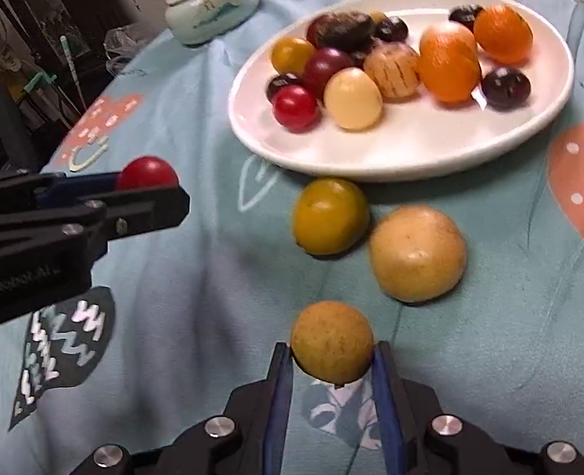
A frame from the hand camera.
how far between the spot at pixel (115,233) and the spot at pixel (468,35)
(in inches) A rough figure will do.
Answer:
10 in
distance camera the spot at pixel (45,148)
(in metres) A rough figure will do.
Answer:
2.31 m
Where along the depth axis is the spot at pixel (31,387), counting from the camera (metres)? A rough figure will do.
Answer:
0.24 m
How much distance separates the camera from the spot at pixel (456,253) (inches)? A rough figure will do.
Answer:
6 in
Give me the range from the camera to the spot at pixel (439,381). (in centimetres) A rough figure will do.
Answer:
15 cm
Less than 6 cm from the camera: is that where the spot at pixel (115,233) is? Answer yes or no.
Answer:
no
